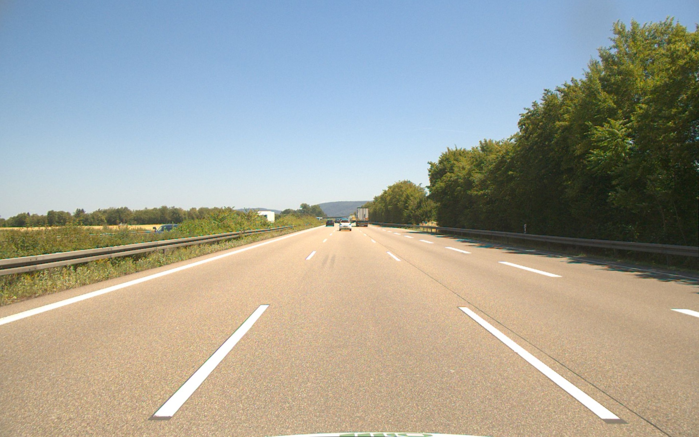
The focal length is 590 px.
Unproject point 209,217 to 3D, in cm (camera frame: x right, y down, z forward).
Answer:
(-916, 16, 3693)

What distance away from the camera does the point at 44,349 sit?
683 centimetres

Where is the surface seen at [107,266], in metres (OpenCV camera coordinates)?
(-6.54, 1.28, 15.55)

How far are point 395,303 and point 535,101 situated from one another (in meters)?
28.0

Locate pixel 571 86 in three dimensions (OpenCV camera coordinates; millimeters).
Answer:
(11931, -6799, 32524)

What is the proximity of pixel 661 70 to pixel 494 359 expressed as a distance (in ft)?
65.1

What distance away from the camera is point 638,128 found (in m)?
24.6

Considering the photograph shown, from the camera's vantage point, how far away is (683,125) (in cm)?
2341

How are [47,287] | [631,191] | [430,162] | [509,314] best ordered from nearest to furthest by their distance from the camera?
[509,314], [47,287], [631,191], [430,162]

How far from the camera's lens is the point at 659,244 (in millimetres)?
20962

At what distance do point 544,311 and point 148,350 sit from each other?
6.56 metres

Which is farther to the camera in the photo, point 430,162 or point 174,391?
point 430,162

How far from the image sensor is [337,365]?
6184 millimetres

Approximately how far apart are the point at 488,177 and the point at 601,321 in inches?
1621

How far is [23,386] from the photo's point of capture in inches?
211

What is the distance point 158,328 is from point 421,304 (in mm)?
4727

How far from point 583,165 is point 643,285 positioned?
64.9 ft

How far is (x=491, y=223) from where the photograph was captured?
169 ft

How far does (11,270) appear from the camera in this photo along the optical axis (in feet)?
37.9

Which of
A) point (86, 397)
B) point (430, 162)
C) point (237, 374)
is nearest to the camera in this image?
point (86, 397)

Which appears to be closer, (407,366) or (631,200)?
(407,366)

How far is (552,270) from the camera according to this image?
18027mm

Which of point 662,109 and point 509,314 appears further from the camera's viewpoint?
point 662,109
